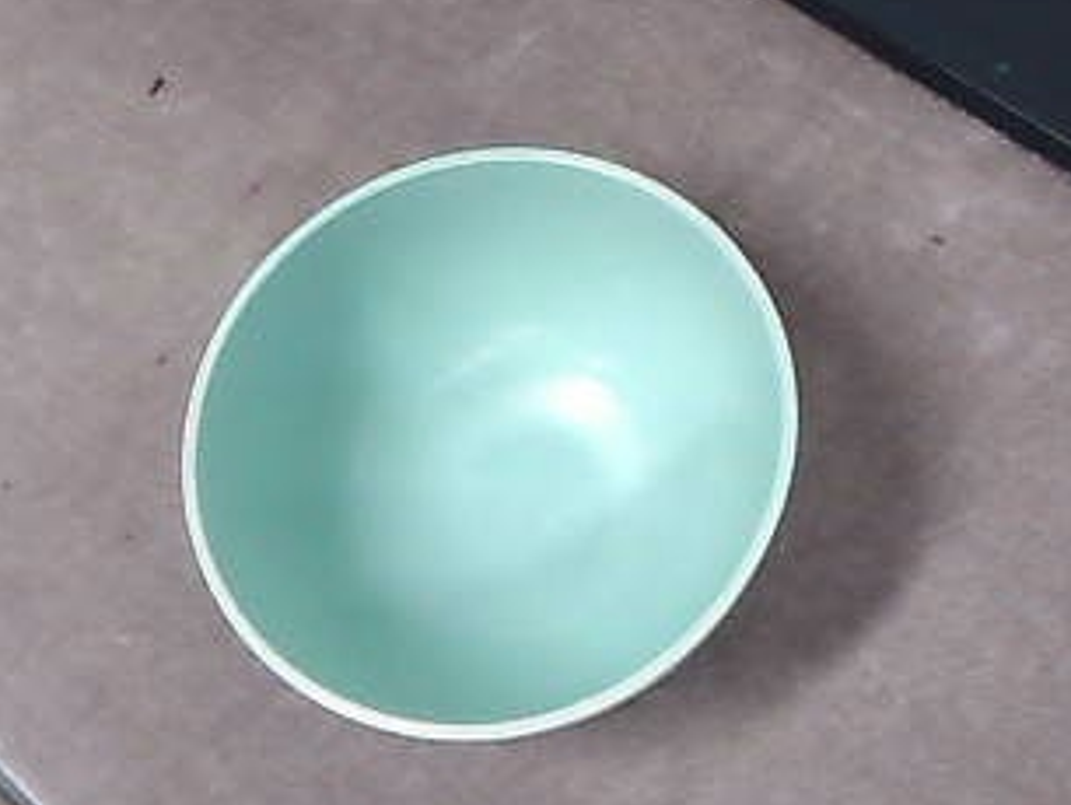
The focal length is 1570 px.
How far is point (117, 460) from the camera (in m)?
0.389
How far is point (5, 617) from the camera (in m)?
0.385
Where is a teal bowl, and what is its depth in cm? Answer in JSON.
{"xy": [488, 442], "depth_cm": 36.2}
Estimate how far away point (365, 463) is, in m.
0.361
